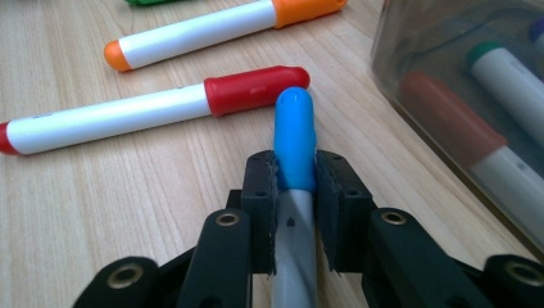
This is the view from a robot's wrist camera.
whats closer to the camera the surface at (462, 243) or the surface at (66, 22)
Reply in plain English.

It looks like the surface at (462, 243) is nearer.

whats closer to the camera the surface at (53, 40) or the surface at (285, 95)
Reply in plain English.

It looks like the surface at (285, 95) is nearer.

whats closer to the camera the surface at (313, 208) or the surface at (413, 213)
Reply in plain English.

It looks like the surface at (313, 208) is nearer.

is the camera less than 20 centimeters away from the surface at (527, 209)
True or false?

true

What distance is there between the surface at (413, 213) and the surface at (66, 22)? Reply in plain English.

Looks like 21.2 centimeters.

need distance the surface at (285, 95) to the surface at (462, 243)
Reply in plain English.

About 8.8 centimeters, straight-line.

